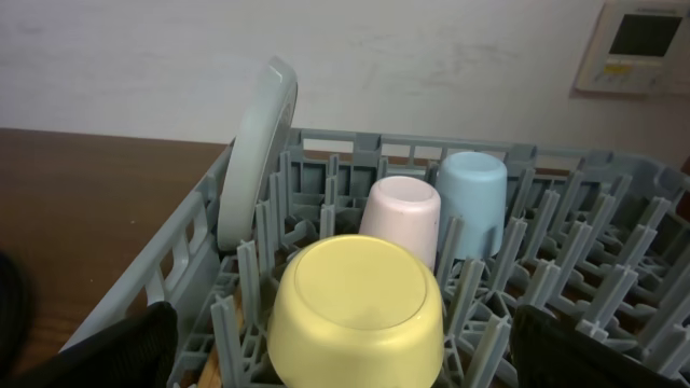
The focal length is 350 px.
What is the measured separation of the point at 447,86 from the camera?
567 mm

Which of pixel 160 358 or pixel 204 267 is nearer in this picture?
pixel 160 358

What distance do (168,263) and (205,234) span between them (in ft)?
0.139

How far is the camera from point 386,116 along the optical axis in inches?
23.48

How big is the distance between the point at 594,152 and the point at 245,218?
1.381ft

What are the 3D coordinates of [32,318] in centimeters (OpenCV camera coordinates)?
(-25.7, 10.5, 28.9)

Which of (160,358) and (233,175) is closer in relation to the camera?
(160,358)

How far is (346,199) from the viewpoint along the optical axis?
446mm

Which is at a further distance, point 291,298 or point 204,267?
point 204,267

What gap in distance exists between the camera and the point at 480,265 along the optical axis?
0.790 ft

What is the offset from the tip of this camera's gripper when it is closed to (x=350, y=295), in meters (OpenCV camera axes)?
(0.005, 0.023, 0.102)

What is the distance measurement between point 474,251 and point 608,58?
1.396ft

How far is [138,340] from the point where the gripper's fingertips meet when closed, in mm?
49

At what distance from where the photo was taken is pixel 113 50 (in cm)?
56.6

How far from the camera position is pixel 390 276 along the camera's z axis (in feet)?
0.700

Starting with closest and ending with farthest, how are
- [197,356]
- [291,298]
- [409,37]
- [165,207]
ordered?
1. [291,298]
2. [197,356]
3. [165,207]
4. [409,37]

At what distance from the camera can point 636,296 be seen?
1.115 feet

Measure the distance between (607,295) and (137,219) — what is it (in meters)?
0.480

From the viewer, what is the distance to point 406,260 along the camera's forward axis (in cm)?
22.7

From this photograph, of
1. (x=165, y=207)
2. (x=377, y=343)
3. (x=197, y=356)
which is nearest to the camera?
(x=377, y=343)

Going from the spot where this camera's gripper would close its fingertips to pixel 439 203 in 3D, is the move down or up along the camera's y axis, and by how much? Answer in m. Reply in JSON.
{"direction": "up", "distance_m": 0.027}

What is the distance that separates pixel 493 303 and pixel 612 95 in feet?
1.523

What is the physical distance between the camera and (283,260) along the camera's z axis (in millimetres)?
356

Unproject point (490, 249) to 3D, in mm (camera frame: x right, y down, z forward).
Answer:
(139, 53, 327)

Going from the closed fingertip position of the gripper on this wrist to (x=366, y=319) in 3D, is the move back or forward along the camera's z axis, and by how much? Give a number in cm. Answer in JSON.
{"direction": "forward", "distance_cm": 8.9}

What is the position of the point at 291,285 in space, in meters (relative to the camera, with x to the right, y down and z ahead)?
(-0.029, 0.054, 0.203)

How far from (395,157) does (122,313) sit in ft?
1.381
